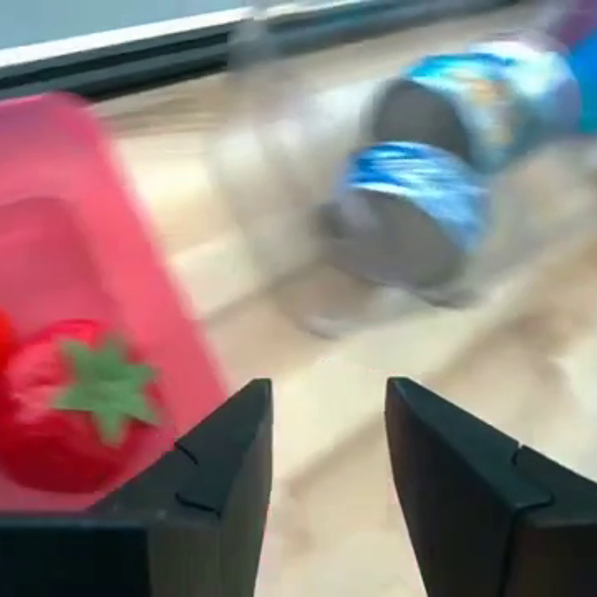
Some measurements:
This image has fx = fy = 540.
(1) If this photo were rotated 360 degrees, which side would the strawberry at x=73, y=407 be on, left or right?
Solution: left
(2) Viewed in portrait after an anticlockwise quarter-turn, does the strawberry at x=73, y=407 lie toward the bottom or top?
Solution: bottom
